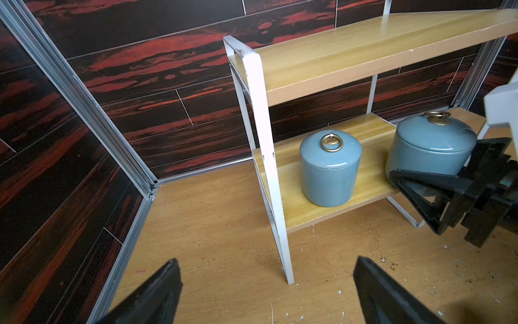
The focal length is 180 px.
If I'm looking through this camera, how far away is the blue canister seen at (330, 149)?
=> Roughly 8.3 inches.
